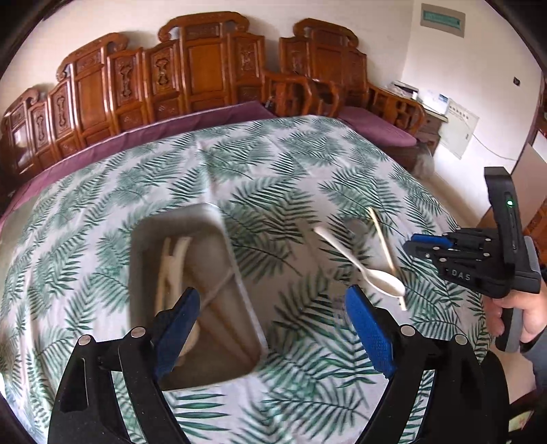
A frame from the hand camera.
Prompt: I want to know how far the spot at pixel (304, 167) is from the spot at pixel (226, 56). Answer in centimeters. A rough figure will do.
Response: Estimated: 100 centimeters.

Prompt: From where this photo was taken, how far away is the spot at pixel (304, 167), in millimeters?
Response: It's roughly 423 millimeters from the lens.

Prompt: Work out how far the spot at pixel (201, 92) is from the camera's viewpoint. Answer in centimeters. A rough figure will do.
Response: Somewhere near 93 centimeters.

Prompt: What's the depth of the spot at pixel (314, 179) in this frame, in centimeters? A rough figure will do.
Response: It's roughly 40 centimeters from the lens.

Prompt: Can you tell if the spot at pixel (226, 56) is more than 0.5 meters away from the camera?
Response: yes

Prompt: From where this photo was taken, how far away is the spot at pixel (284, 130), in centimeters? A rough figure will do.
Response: Close to 55 centimeters.

